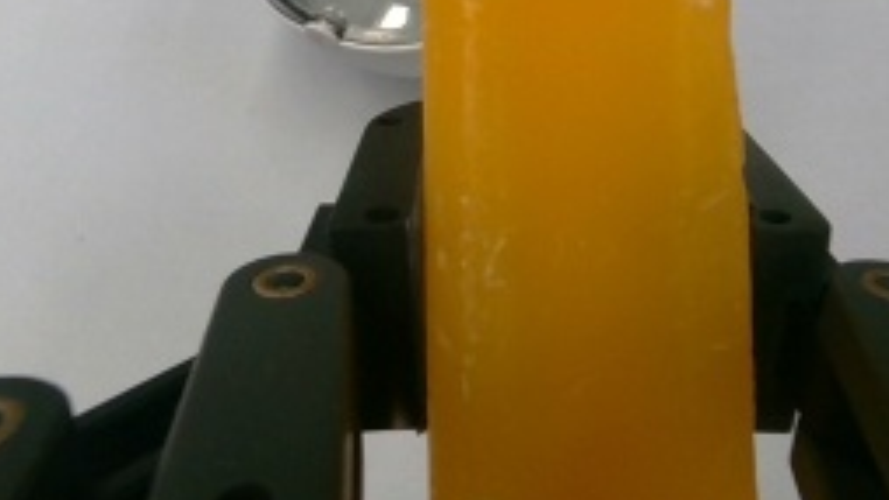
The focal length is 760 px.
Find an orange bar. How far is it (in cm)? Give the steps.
Location: (586, 229)
Edge pixels: (427, 188), (741, 179)
Apparent size = sqrt((741 - 427)^2 + (188 - 179)^2) = 314 px
True size ≈ 3.2 cm
Depth = focal length * true size / apparent size = 760 * 3.2 / 314 = 7.7 cm
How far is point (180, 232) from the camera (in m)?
0.232
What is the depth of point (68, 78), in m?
0.247
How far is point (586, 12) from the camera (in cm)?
7.7
